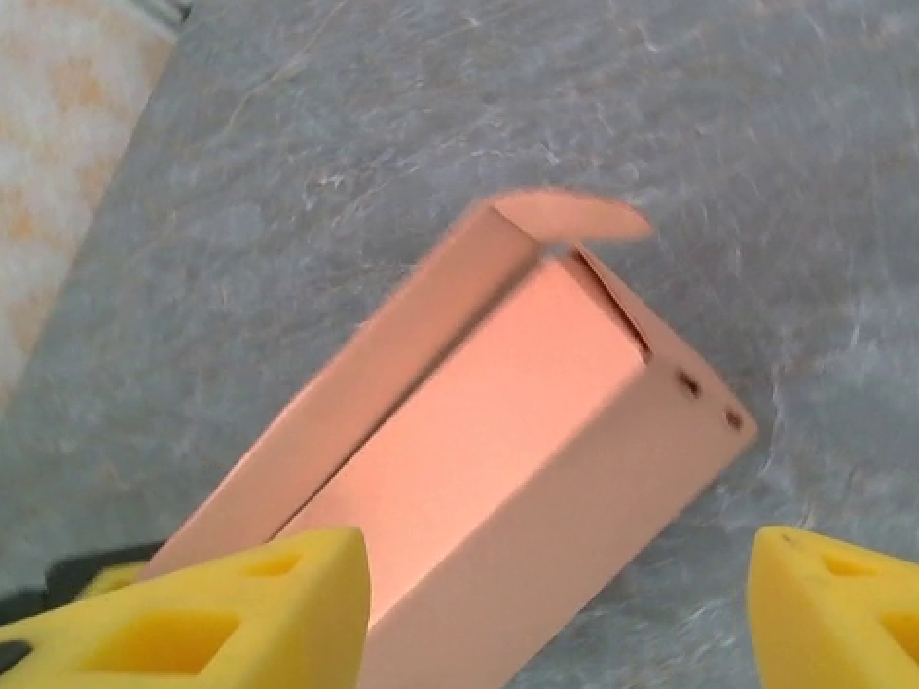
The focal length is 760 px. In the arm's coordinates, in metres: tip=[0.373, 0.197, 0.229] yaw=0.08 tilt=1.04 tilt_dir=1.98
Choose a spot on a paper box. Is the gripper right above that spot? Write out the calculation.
Paper box: at (493, 479)
Going straight down, the gripper lands at: (864, 642)
Gap right in the image ≈ -0.059 m
Gap up in the image ≈ 0.033 m
Image right, in the arm's axes = (cos(yaw), sin(yaw)) = (cos(0.08), sin(0.08)) = (0.997, 0.080)
Image up, in the arm's axes = (-sin(yaw), cos(yaw)) = (-0.080, 0.997)
Move = gap right · image right + gap up · image up = -0.059 · (0.997, 0.080) + 0.033 · (-0.080, 0.997) = (-0.061, 0.028) m
Goal = tip + move = (0.373, 0.197) + (-0.061, 0.028) = (0.312, 0.225) m
Distance to move = √((-0.061)² + 0.028²) = 0.067 m
Lined up (within 0.02 m)? 0.067 ≥ 0.02, so no
